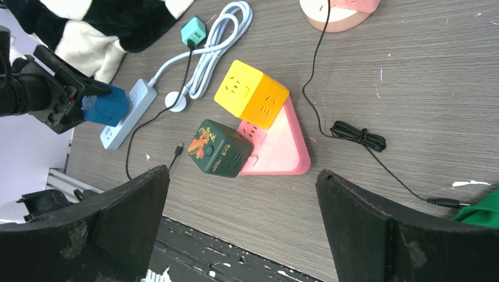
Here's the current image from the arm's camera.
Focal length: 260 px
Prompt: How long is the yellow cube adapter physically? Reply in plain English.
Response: Lengthwise, the yellow cube adapter comes in at around 80 mm.

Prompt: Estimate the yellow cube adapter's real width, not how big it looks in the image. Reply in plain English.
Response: The estimated width of the yellow cube adapter is 57 mm.

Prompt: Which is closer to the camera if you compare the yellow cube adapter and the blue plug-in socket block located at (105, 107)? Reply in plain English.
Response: Checking the yellow cube adapter against the blue plug-in socket block located at (105, 107), the one with less depth is the yellow cube adapter.

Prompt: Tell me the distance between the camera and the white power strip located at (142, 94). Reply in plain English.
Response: The depth of the white power strip located at (142, 94) is 500 mm.

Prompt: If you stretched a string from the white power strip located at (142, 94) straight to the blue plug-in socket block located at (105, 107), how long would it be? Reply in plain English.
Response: From the white power strip located at (142, 94) to the blue plug-in socket block located at (105, 107) it is 72 mm.

